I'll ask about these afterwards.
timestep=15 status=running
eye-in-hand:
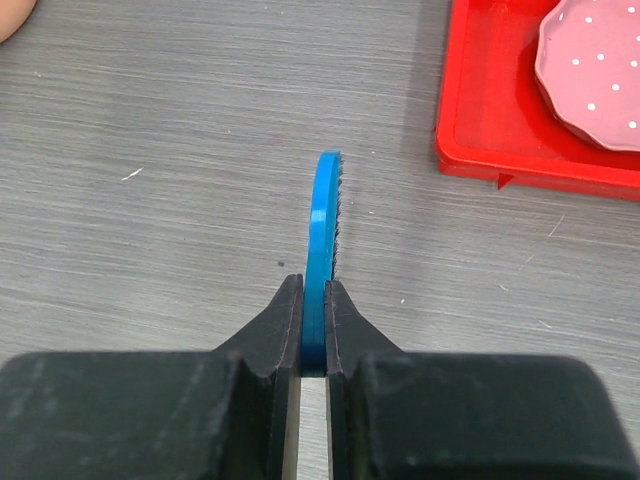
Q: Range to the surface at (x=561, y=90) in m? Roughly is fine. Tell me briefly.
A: Roughly 0.38 meters.
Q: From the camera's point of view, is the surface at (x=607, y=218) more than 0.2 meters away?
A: Yes.
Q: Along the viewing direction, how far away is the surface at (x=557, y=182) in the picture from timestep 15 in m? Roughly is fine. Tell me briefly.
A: It's about 0.35 meters away.
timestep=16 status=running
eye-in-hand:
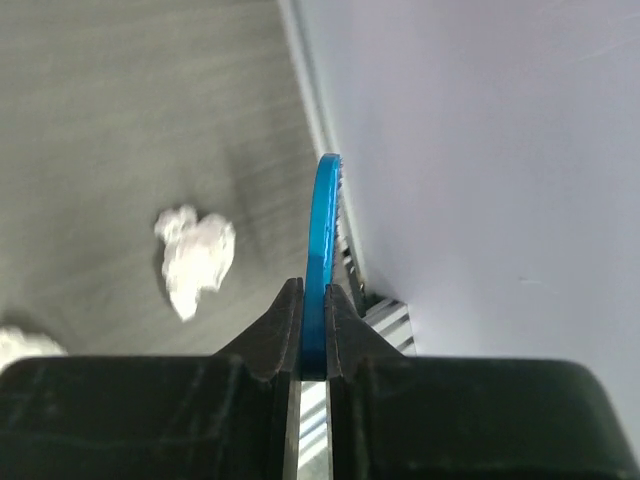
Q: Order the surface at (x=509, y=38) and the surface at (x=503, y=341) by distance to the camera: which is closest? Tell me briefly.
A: The closer one is the surface at (x=509, y=38).
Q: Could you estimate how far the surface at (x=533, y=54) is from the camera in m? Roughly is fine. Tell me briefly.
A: That's 0.22 meters.
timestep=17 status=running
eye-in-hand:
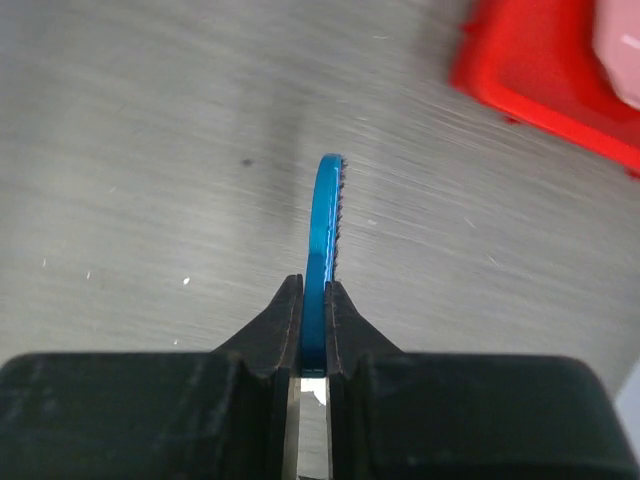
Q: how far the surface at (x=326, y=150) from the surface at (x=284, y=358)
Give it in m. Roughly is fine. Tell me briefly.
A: They're about 0.27 meters apart.
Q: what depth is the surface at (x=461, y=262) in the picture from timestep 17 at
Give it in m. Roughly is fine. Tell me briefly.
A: It's roughly 0.38 meters from the lens.
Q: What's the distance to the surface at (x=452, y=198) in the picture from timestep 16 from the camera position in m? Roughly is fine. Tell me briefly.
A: About 0.30 meters.
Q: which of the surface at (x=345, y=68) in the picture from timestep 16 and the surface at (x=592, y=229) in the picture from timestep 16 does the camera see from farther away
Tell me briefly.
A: The surface at (x=345, y=68) in the picture from timestep 16.
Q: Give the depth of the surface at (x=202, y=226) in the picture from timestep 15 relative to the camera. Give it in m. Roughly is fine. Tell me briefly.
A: Approximately 0.40 meters.
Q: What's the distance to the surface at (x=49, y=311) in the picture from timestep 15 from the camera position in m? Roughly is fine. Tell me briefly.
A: 0.39 meters from the camera.
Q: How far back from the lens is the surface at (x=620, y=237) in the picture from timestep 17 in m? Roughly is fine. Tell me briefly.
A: Maybe 0.40 meters.
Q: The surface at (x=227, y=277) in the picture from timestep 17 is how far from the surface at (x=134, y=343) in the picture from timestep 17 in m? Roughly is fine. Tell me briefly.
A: Best guess: 0.11 meters.
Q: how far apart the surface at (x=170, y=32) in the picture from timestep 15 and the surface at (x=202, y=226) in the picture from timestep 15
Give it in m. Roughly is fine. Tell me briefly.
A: Around 0.24 meters, point to point.
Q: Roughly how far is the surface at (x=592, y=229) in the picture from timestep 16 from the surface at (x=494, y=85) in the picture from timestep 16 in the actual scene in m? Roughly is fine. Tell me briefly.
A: Somewhere around 0.11 meters.
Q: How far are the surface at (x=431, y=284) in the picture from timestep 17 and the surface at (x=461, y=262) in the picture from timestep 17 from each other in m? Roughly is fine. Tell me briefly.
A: Just about 0.04 meters.
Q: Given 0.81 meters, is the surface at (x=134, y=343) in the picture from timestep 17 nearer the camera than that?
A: Yes.
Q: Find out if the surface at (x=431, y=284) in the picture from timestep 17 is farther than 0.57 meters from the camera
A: No.
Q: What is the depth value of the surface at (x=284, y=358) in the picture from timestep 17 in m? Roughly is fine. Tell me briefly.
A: Roughly 0.08 meters.
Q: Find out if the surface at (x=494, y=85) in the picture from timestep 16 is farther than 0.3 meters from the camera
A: No.
